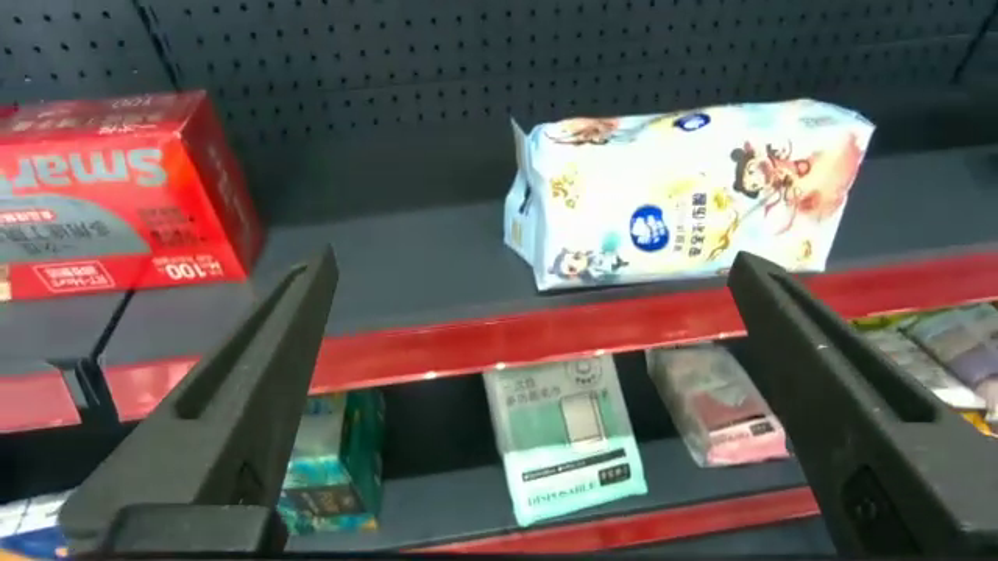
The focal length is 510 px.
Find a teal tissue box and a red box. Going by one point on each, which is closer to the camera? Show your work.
Teal tissue box: at (331, 491), depth ≈ 55.5 cm
Red box: at (130, 215), depth ≈ 34.9 cm
Depths: 34.9 < 55.5
Closer: red box
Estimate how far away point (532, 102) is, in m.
0.562
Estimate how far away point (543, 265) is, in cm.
35.4
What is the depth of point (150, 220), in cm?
35.4
